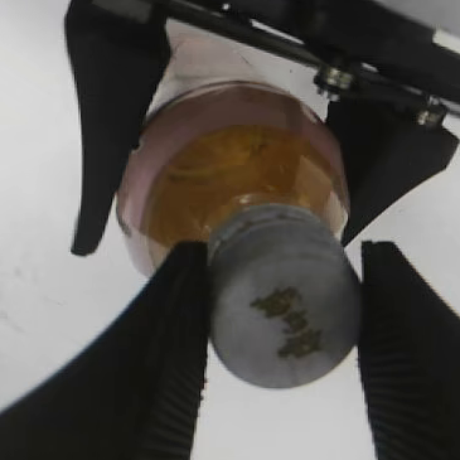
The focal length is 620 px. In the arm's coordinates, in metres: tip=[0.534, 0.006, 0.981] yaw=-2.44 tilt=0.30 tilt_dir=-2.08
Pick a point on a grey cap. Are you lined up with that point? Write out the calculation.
Grey cap: at (284, 311)
Where the gripper would land: (287, 291)
Error right in the image ~ -0.005 m
Error up in the image ~ 0.005 m (measured in the arm's xy plane; from this camera angle, the point appears below the landing spot)
Image right, in the arm's axes = (cos(yaw), sin(yaw)) = (cos(-2.44), sin(-2.44)) = (-0.764, -0.645)
Image up, in the arm's axes = (-sin(yaw), cos(yaw)) = (0.645, -0.764)
Move = error right * image right + error up * image up = -0.005 * (-0.764, -0.645) + 0.005 * (0.645, -0.764) = (0.007, -0.001) m
Goal = tip + move = (0.534, 0.006) + (0.007, -0.001) = (0.541, 0.005) m
Length of the move = sqrt(0.007**2 + (-0.001)**2) = 0.007 m
Lined up (within 0.02 m)? 0.007 < 0.02, so yes
